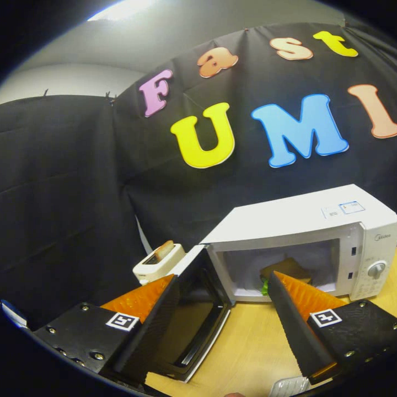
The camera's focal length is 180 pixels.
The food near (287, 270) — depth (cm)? Around 37.4 centimetres.
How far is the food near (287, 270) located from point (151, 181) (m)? ~0.873 metres
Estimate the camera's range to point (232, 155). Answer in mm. That's 763 millimetres.
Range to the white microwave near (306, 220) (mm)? Maybe 296 millimetres.
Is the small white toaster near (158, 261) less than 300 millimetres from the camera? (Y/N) N.
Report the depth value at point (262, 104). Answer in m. About 0.638 metres from the camera.
